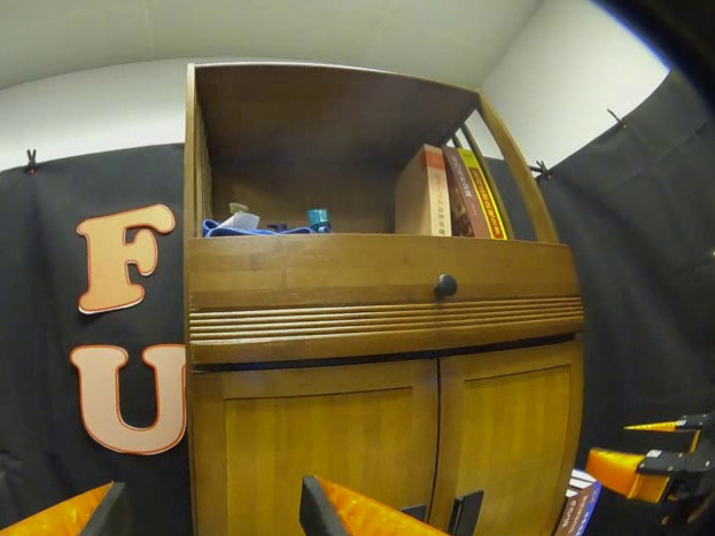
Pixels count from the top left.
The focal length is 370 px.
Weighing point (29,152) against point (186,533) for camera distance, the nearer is point (186,533).
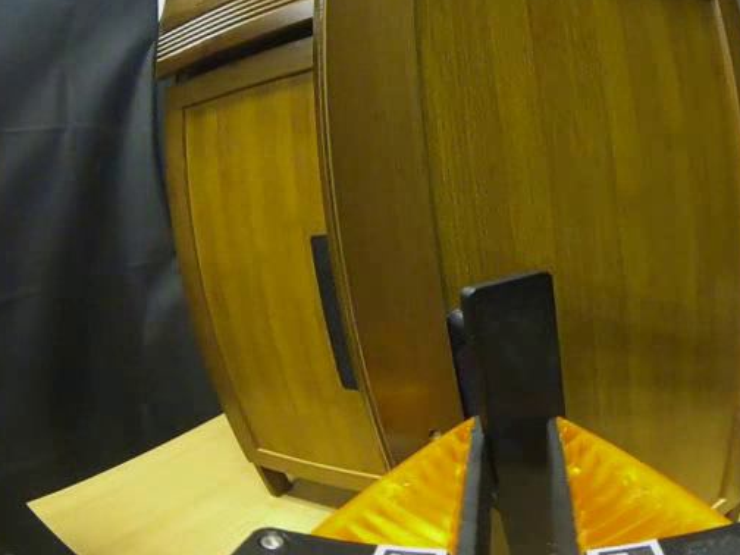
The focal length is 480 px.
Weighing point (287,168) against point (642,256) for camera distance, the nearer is point (642,256).
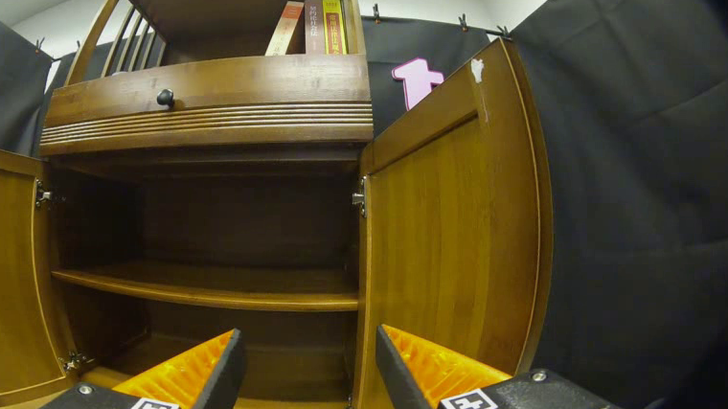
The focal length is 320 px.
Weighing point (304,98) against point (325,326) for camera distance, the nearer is point (304,98).
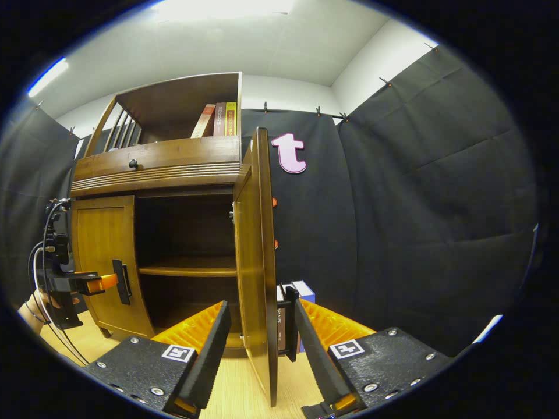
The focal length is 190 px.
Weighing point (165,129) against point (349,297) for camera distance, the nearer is point (165,129).
